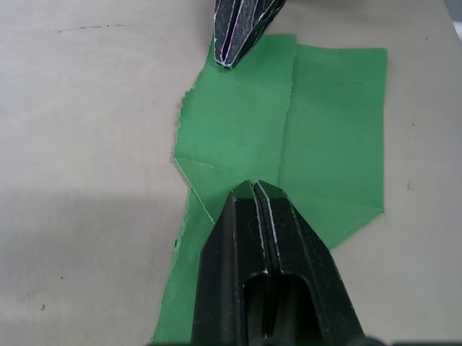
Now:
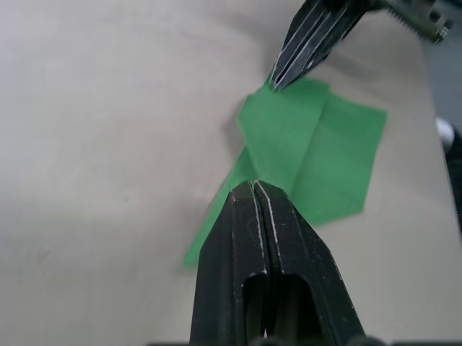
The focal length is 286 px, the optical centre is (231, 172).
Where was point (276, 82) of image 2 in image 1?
[222, 57]
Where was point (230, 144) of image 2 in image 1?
[176, 167]
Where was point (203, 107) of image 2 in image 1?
[129, 124]
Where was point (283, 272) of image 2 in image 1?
on the gripper
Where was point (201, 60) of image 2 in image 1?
[115, 57]
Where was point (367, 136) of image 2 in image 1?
[366, 92]
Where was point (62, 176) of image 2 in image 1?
out of view
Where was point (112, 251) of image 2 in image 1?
out of view
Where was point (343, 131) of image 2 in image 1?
[332, 95]
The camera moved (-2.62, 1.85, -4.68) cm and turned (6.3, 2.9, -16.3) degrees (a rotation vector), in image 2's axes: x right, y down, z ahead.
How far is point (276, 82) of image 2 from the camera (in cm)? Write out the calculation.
Same point in image 1: (222, 57)
Lens distortion: small
Corrected for the turn = (222, 57) rotated by (-6.3, -2.9, 16.3) degrees = (235, 92)
Shift in x = 235 − 276 = -41 px
Pixels from centre = 235 − 231 = 4 px
Depth = (focal length × move right − pixels from centre × move ahead) / shift = (286 × (-2.62) − 4 × (-4.68)) / (-41) = (-749.32 − (-18.72)) / (-41) = -730.6 / (-41) = 17.8 cm
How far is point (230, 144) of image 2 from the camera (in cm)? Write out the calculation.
Same point in image 1: (176, 167)
Lens distortion: small
Corrected for the turn = (176, 167) rotated by (-6.3, -2.9, 16.3) degrees = (160, 181)
Shift in x = 160 − 230 = -70 px
Pixels from centre = 160 − 231 = -71 px
Depth = (focal length × move right − pixels from centre × move ahead) / shift = (286 × (-2.62) − (-71) × (-4.68)) / (-70) = (-749.32 − 332.28) / (-70) = -1081.6 / (-70) = 15.5 cm
